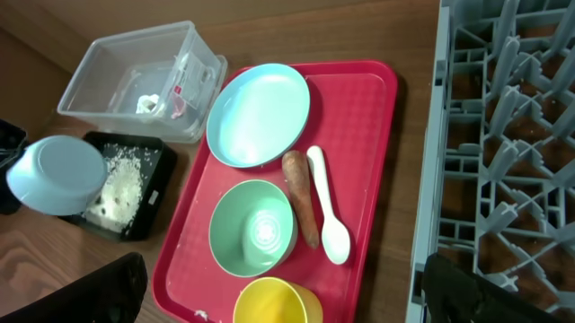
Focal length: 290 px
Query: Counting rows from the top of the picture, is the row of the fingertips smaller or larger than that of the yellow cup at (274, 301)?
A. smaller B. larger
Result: A. smaller
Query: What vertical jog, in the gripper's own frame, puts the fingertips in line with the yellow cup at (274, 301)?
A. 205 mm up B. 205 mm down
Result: B. 205 mm down
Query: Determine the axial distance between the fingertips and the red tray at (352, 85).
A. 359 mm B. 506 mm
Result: A. 359 mm
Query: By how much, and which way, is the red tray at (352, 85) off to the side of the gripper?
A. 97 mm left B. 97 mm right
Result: B. 97 mm right
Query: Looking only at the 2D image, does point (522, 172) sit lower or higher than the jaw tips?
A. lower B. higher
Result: B. higher
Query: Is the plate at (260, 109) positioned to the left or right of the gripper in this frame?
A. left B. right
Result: A. left
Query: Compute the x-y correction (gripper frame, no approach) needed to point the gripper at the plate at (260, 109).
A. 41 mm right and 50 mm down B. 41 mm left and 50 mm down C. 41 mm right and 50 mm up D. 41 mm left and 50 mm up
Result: B. 41 mm left and 50 mm down
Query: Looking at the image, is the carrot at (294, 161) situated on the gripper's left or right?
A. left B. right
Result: B. right
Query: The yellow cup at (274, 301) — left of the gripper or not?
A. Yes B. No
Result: A. Yes
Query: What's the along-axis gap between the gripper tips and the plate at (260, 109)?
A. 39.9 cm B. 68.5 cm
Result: A. 39.9 cm
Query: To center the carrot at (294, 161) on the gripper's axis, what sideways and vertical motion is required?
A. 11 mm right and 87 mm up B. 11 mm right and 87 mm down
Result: B. 11 mm right and 87 mm down
